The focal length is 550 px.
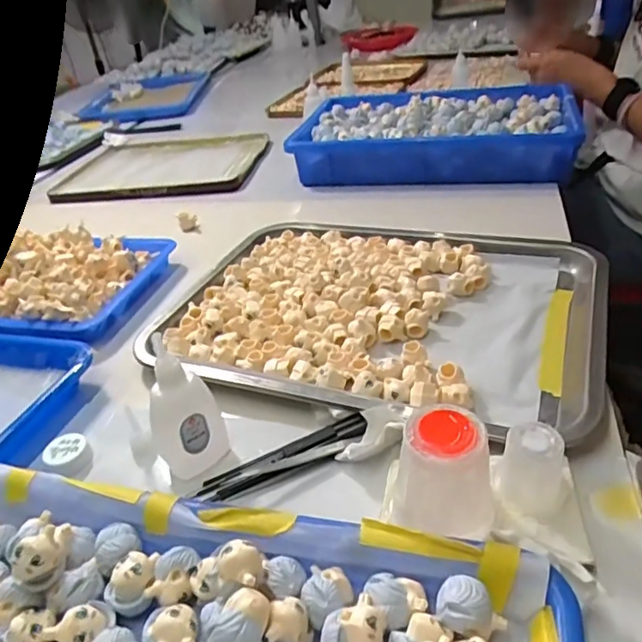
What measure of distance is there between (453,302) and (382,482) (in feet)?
0.646

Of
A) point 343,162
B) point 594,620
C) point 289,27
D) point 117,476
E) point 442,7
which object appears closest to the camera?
point 594,620

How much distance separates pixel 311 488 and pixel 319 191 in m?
0.500

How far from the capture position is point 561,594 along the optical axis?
0.238m

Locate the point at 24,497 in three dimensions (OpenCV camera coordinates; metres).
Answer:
(-0.174, 0.103, 0.325)

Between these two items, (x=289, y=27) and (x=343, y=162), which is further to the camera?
(x=289, y=27)

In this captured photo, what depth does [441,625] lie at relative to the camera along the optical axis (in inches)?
9.36

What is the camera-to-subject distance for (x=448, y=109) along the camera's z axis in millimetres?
757

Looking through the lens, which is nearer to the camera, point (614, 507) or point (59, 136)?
point (614, 507)

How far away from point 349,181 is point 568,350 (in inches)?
15.94

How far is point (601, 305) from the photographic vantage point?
0.435 meters

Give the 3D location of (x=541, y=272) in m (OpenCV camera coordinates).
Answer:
(0.201, -0.044, 0.505)

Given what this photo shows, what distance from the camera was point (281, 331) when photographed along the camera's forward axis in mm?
442

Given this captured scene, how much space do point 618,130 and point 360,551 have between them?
917mm

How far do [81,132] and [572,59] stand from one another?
2.868 ft

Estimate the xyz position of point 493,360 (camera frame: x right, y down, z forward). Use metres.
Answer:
(0.128, 0.030, 0.411)

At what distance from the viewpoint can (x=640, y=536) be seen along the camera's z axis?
0.935ft

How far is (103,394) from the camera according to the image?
0.437 metres

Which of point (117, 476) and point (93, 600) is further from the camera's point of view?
point (117, 476)

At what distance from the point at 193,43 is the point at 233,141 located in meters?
0.778

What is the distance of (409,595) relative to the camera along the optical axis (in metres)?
0.251

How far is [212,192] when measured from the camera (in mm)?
768

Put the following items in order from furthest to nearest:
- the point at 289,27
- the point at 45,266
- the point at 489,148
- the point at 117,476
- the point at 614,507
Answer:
the point at 289,27
the point at 489,148
the point at 45,266
the point at 117,476
the point at 614,507
